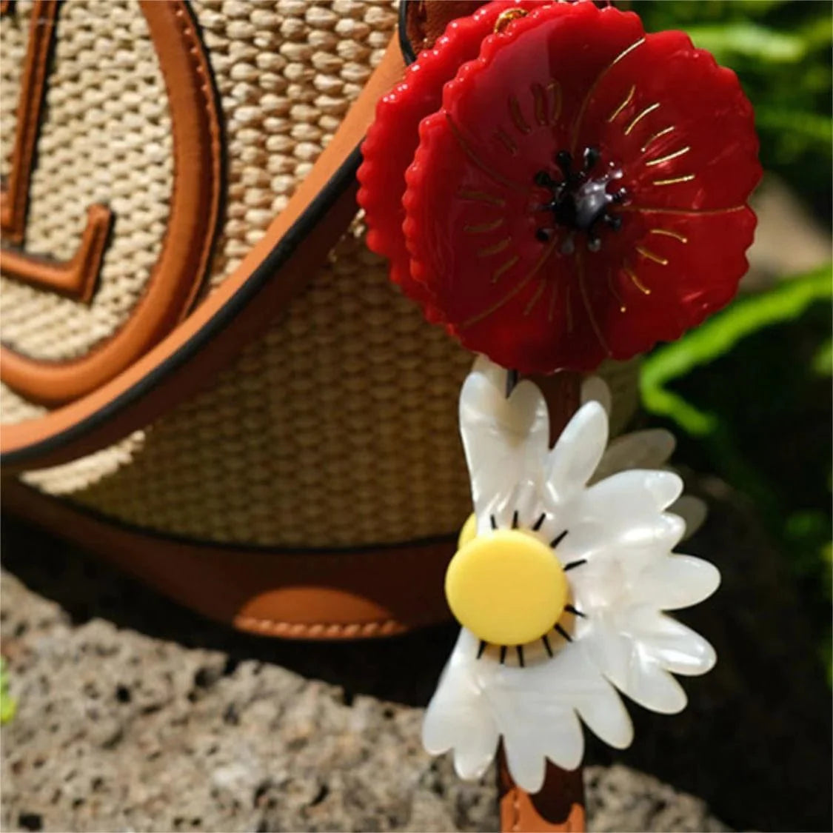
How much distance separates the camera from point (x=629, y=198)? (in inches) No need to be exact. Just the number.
9

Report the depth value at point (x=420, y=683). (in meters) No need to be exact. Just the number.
0.29

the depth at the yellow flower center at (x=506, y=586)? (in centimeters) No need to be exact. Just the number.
24

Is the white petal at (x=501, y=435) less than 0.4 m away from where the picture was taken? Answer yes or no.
Yes

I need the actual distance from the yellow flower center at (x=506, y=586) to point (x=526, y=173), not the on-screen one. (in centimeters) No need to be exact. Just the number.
6

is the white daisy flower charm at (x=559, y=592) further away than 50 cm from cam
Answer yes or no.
No

